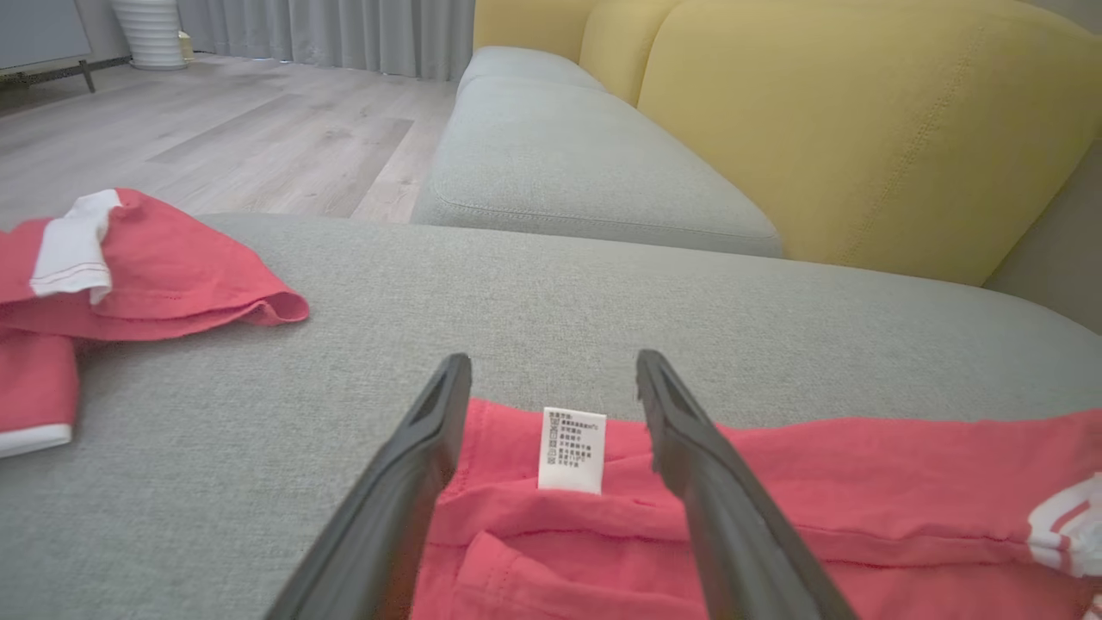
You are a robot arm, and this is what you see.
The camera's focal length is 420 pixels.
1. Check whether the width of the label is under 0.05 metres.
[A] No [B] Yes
B
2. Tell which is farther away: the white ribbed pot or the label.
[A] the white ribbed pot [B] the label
A
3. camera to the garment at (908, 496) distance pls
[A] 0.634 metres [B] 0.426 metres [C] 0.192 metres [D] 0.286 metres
C
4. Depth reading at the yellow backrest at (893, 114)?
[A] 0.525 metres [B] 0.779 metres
A
